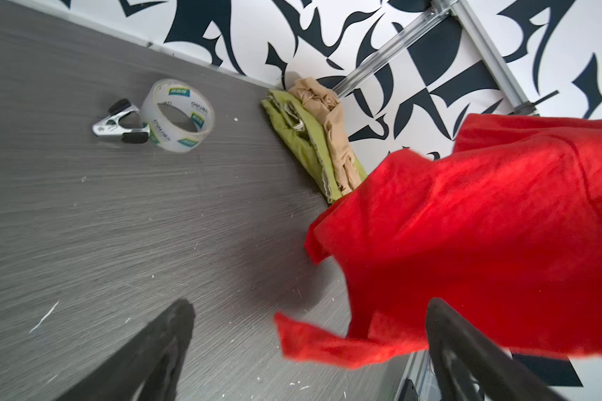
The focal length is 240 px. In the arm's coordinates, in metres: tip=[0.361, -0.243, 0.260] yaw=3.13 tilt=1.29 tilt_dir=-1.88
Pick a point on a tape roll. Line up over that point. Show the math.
Tape roll: at (172, 93)
Where the gripper would land: (115, 364)
Error right in the image ≈ -0.070 m, after correcting for the viewing angle (in raw pixels, the point is right of the landing spot)
Error up in the image ≈ 0.302 m
Image right, in the arm's axes = (cos(yaw), sin(yaw)) = (cos(3.13), sin(3.13)) = (-1.000, 0.012)
Image up, in the arm's axes = (-sin(yaw), cos(yaw)) = (-0.012, -1.000)
Move = error right × image right + error up × image up = -0.070 × (-1.000, 0.012) + 0.302 × (-0.012, -1.000) = (0.066, -0.303) m
New position = tip + move = (0.361, -0.243) + (0.066, -0.303) = (0.427, -0.546) m
Distance to move = √(0.066² + (-0.303)²) = 0.310 m
Lined up already (within 0.02 m)? 0.310 ≥ 0.02, so no
